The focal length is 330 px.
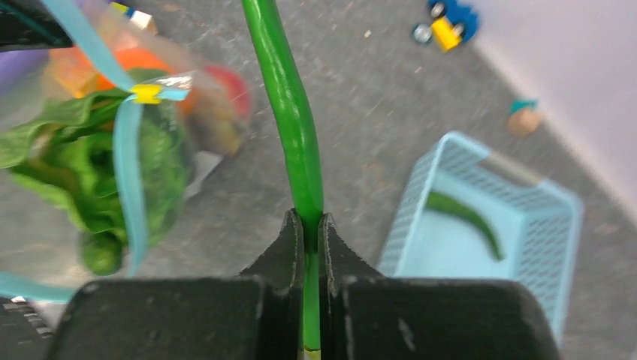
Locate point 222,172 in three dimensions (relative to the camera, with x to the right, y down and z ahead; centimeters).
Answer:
(-11.9, -1.0, 41.2)

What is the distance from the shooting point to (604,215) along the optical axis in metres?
0.533

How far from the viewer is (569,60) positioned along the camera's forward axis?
1.597 ft

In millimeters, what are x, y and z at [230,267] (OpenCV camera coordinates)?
(-103, 104, 388)

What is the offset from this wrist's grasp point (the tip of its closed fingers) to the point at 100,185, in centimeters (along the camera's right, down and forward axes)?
(-12.8, -1.4, 4.3)

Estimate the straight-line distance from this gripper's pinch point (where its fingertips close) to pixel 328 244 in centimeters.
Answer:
4.9

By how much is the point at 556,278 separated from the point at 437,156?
0.213m

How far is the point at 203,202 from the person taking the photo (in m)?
0.398

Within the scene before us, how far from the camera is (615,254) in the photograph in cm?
52.0

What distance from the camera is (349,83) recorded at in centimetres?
48.2

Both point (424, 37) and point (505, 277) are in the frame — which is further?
point (424, 37)

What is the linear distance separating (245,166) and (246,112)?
75 mm

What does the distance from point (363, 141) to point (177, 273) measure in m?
0.295

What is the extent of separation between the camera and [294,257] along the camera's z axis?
0.091 meters

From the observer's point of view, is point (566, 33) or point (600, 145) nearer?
point (566, 33)

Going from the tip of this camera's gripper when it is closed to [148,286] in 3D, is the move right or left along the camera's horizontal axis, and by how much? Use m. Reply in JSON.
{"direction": "left", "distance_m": 0.016}

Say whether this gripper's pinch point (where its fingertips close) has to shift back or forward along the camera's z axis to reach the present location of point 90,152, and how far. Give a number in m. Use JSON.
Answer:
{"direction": "forward", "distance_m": 0.040}

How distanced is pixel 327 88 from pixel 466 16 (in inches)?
10.76

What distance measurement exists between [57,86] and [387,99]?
0.433 metres

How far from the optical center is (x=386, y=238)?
0.439 meters

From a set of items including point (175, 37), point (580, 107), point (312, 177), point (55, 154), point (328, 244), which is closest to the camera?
point (328, 244)

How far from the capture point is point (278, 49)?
0.114 meters

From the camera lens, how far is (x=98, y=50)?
17.7 cm

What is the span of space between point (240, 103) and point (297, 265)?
38.7 cm

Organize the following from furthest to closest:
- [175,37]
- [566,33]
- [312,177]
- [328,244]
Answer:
[566,33], [175,37], [312,177], [328,244]

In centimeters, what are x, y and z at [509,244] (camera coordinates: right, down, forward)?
(28.3, 9.4, 47.3)

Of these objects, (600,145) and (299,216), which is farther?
(600,145)
